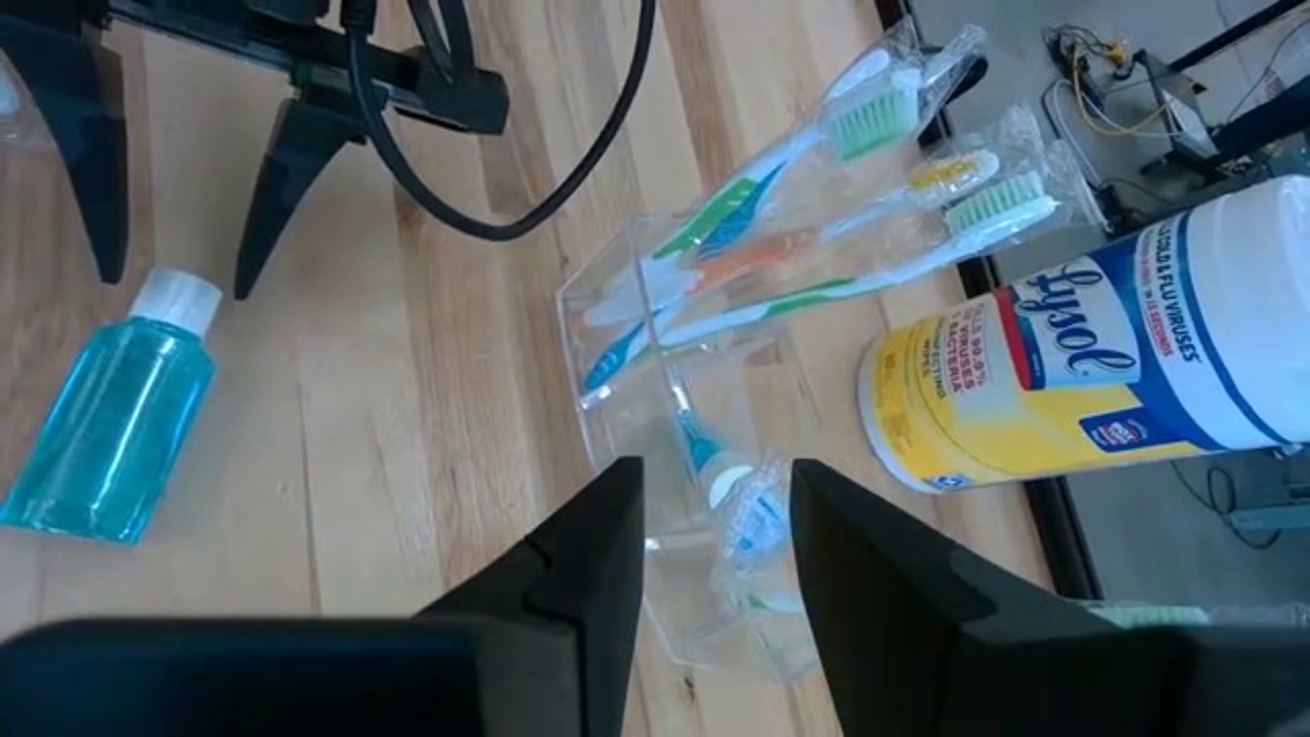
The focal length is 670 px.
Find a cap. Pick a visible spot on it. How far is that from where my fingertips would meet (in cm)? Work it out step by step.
Where the fingertips would meet: pixel (718, 484), depth ≈ 10.9 cm
Cap: pixel (179, 297), depth ≈ 22.5 cm
Forward = object depth - fingertip depth = 22.5 - 10.9 = 11.6 cm
Right of the fingertips ≈ -17.3 cm
Down from the fingertips ≈ -4.3 cm
Total distance = √(forward² + right² + down²) = √(11.6² + (-17.3)² + (-4.3)²) = 21.3 cm
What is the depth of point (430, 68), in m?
0.221
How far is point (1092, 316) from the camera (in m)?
0.289
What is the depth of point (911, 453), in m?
0.379
